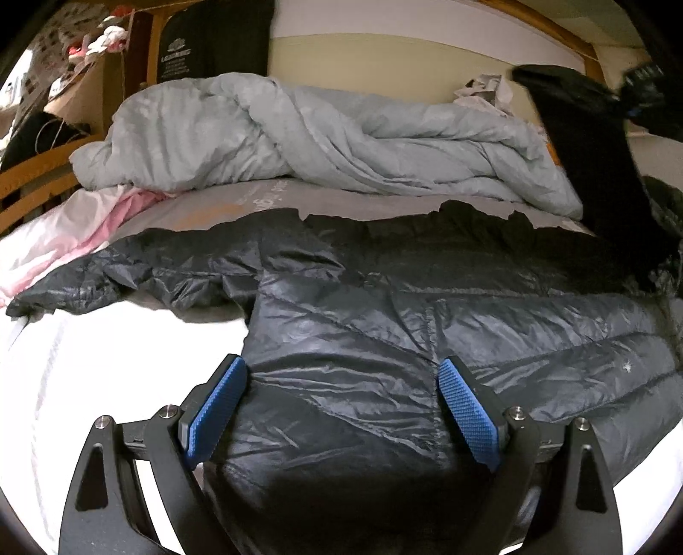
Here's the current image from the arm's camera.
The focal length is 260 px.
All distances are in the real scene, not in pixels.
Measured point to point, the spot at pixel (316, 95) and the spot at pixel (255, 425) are 612 millimeters apart.
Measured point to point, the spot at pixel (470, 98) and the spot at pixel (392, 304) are 907 millimeters apart.
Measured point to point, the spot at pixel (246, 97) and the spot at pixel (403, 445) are 691 millimeters apart.
